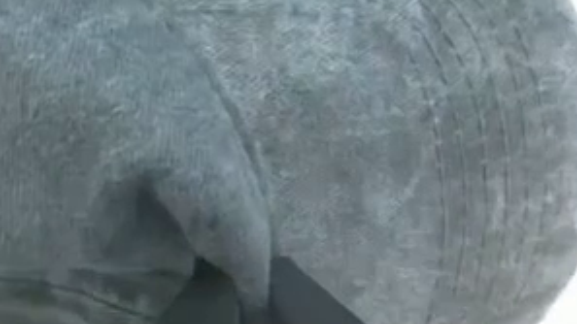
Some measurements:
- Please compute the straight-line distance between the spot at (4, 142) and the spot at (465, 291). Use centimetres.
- ~9.3 cm
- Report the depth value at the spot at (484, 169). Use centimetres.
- Somewhere near 12.6 cm.
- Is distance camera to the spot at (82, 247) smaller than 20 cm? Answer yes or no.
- Yes.
